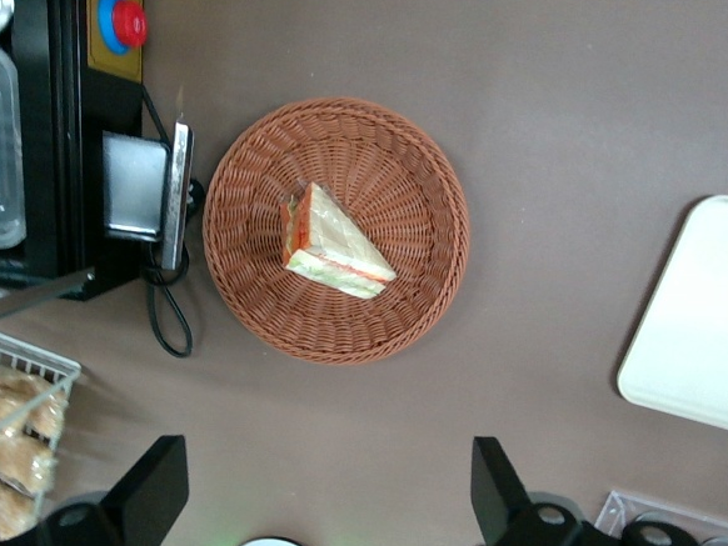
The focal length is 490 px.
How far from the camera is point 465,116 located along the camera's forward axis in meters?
0.54

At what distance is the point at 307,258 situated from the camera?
0.47 metres

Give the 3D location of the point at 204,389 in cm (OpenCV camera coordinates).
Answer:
(-21.3, 15.6, 64.6)

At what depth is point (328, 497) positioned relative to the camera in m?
0.67

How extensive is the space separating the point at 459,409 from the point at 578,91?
0.40 meters

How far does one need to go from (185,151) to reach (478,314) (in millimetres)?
379

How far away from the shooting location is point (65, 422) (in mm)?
674

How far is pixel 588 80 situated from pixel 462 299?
278 millimetres

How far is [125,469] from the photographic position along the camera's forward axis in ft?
2.24

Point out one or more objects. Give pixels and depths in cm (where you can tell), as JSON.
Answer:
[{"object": "tray", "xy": [712, 319], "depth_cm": 57.0}, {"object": "sandwich", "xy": [333, 245], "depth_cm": 47.8}, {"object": "basket", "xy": [254, 319], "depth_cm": 56.6}, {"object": "cable", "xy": [180, 314]}]

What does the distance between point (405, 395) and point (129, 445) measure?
39.6cm

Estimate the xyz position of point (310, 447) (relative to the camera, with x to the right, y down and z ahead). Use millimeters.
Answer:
(-72, 239, 654)

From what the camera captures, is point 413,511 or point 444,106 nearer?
point 444,106

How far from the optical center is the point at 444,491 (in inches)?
25.72

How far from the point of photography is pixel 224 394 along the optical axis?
2.117 feet

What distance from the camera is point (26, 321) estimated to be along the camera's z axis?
642 mm

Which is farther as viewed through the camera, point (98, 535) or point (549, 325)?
point (549, 325)

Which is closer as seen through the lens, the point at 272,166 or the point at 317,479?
the point at 272,166
